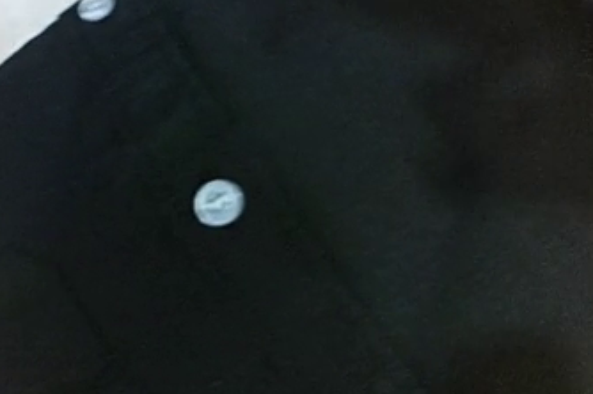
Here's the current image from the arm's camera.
Q: If the silver button at x=98, y=2's image x-coordinate (increasing rightward) were mistakenly reported using the white button at x=221, y=201's, would the value be too large or too small?
A: too large
Q: If the silver button at x=98, y=2 and the white button at x=221, y=201 traded places, would the white button at x=221, y=201 then be on the right or left of the silver button at x=98, y=2 in the photo?
A: left
